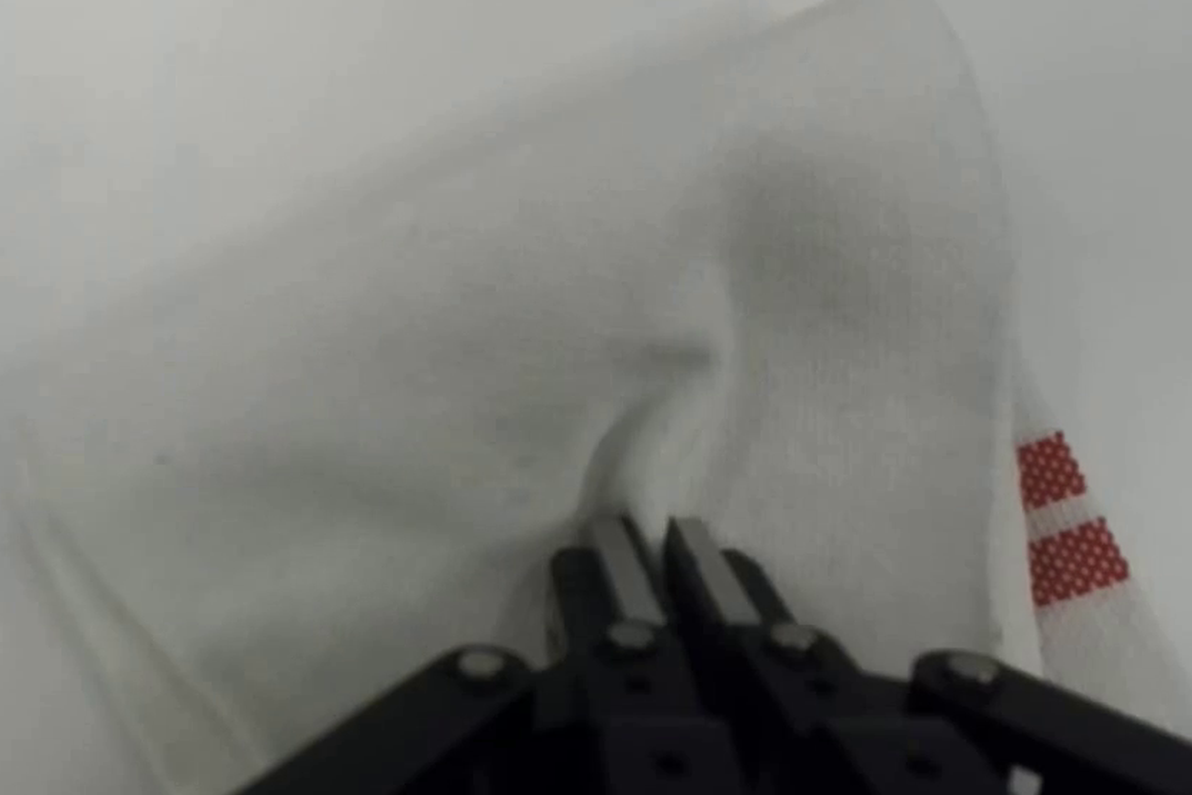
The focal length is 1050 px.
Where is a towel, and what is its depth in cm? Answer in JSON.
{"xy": [643, 309], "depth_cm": 16.7}
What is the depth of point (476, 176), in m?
0.17
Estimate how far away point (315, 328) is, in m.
0.17
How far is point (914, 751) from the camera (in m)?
0.10
